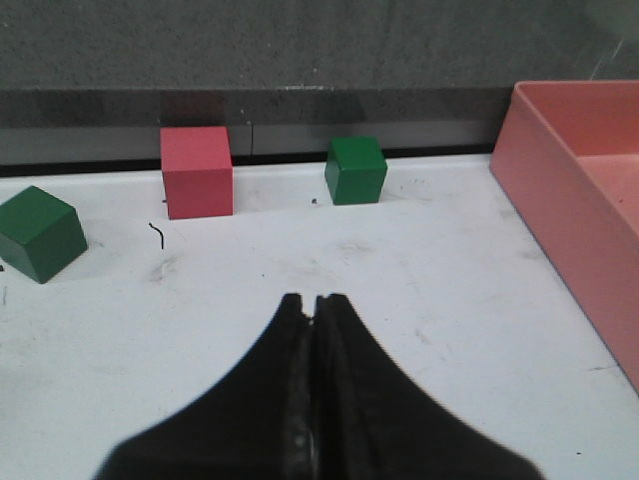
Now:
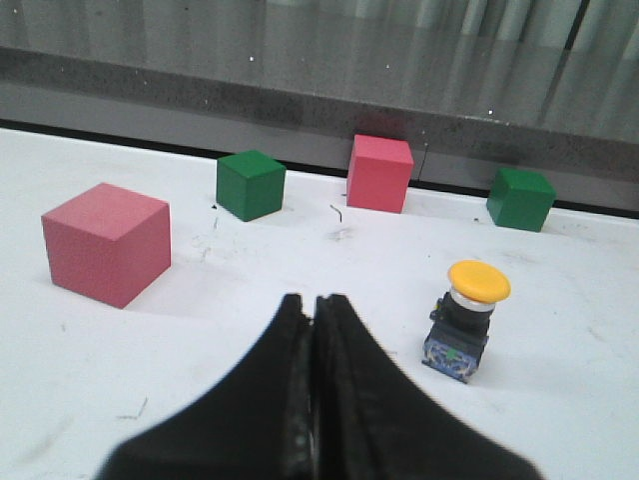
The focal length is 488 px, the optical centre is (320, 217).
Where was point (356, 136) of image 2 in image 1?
[163, 130]
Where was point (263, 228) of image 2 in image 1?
[66, 288]
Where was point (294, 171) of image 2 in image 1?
[96, 175]
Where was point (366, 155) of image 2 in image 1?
[176, 168]
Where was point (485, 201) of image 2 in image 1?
[324, 169]
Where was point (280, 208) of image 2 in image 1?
[85, 248]
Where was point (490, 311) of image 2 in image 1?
hidden
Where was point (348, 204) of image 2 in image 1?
[170, 217]
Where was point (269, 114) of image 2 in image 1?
[43, 119]
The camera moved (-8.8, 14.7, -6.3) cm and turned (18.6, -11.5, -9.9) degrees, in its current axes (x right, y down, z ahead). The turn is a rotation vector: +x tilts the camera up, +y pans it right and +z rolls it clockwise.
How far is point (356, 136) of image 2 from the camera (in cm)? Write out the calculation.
Same point in image 1: (163, 130)
Lens distortion: small
Corrected for the turn = (163, 130) rotated by (-18.6, 11.5, 9.9) degrees = (270, 274)
Disparity in y = 274 − 136 = 138 px
Pixels from centre = 274 − 217 = 57 px
Depth = (focal length × move down − pixels from centre × move ahead) ÷ disparity = (488 × 14.7 − 57 × (-6.3)) ÷ 138 = (7173.6 − (-359.1)) ÷ 138 = 7532.7 ÷ 138 = 54.6 cm
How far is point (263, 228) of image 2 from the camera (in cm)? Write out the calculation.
Same point in image 1: (66, 288)
Lens distortion: small
Corrected for the turn = (66, 288) rotated by (-18.6, 11.5, 9.9) degrees = (142, 411)
Disparity in y = 411 − 228 = 183 px
Pixels from centre = 411 − 217 = 194 px
Depth = (focal length × move down − pixels from centre × move ahead) ÷ disparity = (488 × 14.7 − 194 × (-6.3)) ÷ 183 = (7173.6 − (-1222.2)) ÷ 183 = 8395.8 ÷ 183 = 45.9 cm
